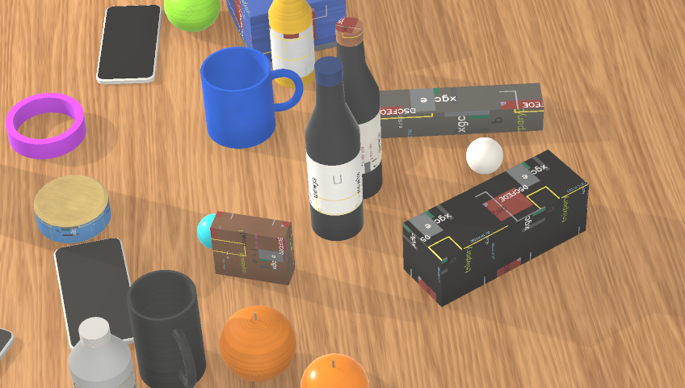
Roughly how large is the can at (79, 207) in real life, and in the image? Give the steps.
Real size ≈ 8.3 cm
Endpoints: (36, 215), (109, 202)
Size in pixels = sqrt((109 - 36)^2 + (215 - 202)^2) = 74 px
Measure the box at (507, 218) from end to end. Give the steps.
Real size ≈ 21.8 cm
Endpoints: (407, 272), (583, 179)
Size in pixels = sqrt((583 - 407)^2 + (272 - 179)^2) = 199 px
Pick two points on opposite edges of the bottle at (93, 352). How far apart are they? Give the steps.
Real size ≈ 5.9 cm
Endpoints: (70, 352), (130, 352)
Size in pixels = 130 - 70 = 60 px
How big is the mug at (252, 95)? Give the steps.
Real size ≈ 12.0 cm
Endpoints: (203, 101), (302, 90)
Size in pixels = sqrt((302 - 203)^2 + (101 - 90)^2) = 100 px
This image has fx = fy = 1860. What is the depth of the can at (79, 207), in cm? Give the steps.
Depth = focal length * real size / size in pixels = 1860 * 8.3 / 74 = 208.6 cm
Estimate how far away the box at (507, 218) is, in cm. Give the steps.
Depth = focal length * real size / size in pixels = 1860 * 21.8 / 199 = 203.8 cm
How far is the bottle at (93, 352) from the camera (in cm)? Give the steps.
Depth = focal length * real size / size in pixels = 1860 * 5.9 / 60 = 182.9 cm
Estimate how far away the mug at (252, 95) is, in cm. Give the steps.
Depth = focal length * real size / size in pixels = 1860 * 12.0 / 100 = 223.2 cm
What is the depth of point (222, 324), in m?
2.011
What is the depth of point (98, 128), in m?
2.254
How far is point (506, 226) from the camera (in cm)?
200.0
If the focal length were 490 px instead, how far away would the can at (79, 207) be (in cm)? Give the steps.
Depth = focal length * real size / size in pixels = 490 * 8.3 / 74 = 55.0 cm
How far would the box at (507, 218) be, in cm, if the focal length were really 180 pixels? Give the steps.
Depth = focal length * real size / size in pixels = 180 * 21.8 / 199 = 19.7 cm
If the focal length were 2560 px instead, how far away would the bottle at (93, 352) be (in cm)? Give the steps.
Depth = focal length * real size / size in pixels = 2560 * 5.9 / 60 = 251.7 cm
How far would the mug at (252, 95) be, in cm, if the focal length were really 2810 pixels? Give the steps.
Depth = focal length * real size / size in pixels = 2810 * 12.0 / 100 = 337.2 cm
